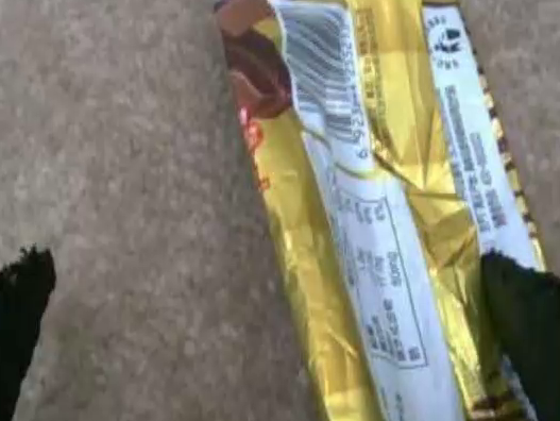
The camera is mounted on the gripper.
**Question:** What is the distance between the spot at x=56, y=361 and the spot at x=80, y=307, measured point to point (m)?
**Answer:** 0.011 m or so.

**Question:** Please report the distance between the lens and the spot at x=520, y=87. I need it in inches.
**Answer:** Maybe 5.8 in.

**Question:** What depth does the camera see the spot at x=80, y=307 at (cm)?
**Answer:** 12.0 cm, roughly.

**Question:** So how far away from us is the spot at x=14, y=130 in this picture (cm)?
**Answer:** It's about 13.5 cm away.

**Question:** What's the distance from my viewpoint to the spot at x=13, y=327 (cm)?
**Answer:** About 9.4 cm.

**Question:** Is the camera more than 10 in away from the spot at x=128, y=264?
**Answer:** no

